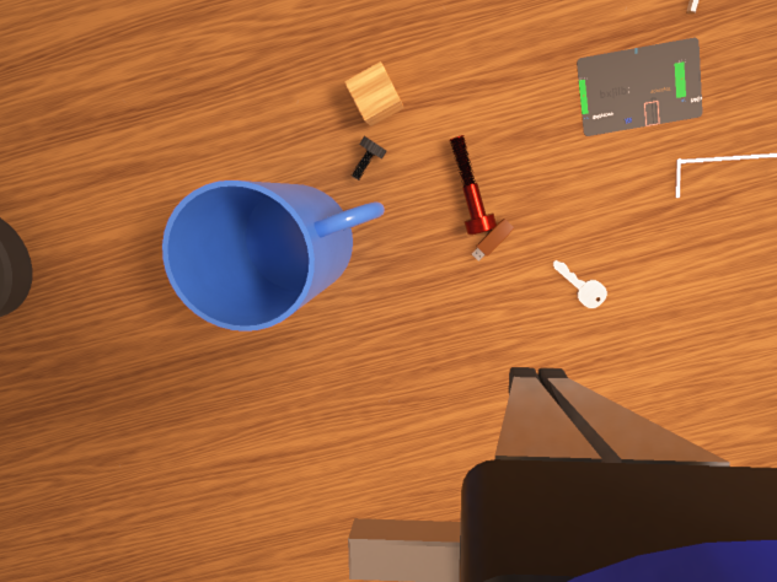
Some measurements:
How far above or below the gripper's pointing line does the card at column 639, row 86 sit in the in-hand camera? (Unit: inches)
up 5.5
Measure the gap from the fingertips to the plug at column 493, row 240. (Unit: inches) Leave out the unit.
7.9
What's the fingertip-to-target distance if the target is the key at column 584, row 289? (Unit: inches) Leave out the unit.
8.5
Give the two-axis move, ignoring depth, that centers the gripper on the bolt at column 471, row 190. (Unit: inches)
left 0.7, up 2.6
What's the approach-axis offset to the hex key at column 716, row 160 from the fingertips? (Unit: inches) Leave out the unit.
8.1
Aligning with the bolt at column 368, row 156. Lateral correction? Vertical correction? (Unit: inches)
left 3.6, up 3.5
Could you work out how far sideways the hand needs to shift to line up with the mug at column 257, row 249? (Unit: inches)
left 7.1
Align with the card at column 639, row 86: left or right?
right
